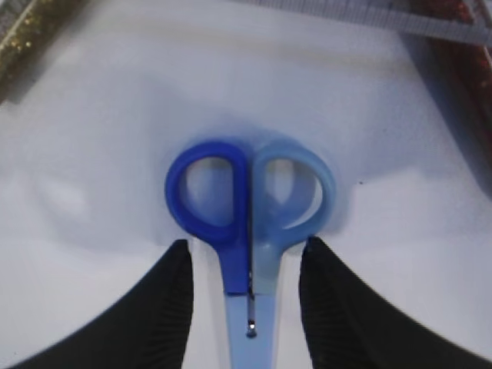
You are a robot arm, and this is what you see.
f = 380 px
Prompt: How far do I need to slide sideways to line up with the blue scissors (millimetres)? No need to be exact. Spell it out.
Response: two millimetres to the right

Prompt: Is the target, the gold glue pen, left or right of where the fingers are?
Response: left

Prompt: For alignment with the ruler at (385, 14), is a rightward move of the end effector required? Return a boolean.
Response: true

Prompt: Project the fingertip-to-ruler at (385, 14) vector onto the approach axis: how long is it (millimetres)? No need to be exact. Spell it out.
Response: six millimetres

